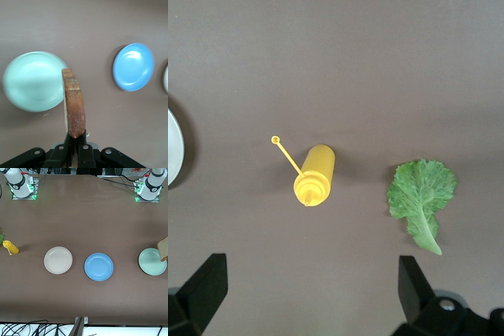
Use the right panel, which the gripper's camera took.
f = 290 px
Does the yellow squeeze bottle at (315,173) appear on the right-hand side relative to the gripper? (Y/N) N
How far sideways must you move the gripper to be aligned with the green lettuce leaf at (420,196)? 6.2 inches right
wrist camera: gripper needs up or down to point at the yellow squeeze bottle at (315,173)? up
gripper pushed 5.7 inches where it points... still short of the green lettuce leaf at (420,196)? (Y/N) Y
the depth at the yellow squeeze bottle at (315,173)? approximately 14.6 inches
